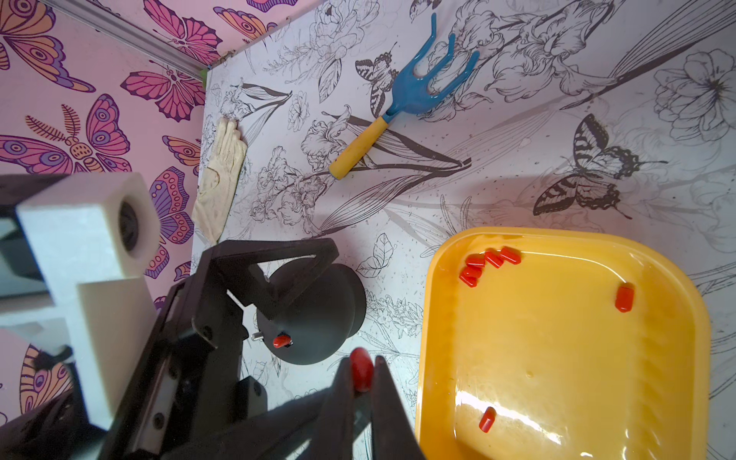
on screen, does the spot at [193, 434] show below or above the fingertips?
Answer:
below
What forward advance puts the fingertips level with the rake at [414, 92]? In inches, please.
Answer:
approximately 11.5 in
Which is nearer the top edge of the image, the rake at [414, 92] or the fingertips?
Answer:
the rake at [414, 92]
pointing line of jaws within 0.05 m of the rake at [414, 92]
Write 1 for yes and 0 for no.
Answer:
0
